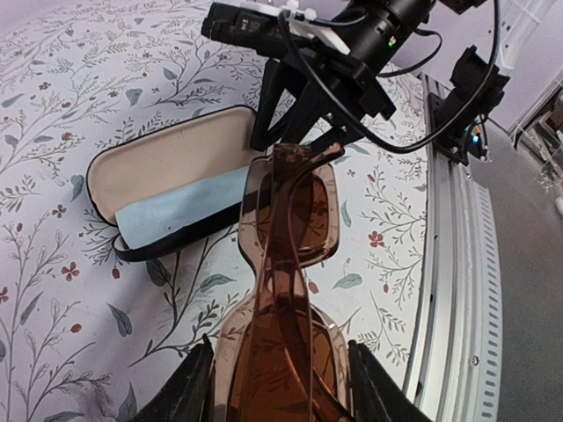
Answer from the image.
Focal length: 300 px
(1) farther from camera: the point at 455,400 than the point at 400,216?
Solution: no
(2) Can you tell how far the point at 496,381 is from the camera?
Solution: 21.3 cm
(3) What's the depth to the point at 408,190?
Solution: 33.0 cm
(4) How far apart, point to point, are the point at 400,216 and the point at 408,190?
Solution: 4.8 cm
